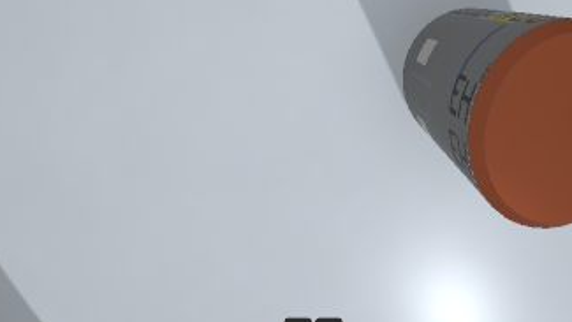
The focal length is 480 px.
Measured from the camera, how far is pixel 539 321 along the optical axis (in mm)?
294

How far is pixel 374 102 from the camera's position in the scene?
246mm

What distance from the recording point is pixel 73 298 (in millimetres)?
296

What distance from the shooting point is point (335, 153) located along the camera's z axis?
0.256 meters

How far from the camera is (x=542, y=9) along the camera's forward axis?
0.739ft

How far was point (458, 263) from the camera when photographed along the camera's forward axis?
0.911ft

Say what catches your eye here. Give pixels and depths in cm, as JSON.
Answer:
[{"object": "can", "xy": [530, 109], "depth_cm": 13.4}]

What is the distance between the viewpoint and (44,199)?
0.272 meters
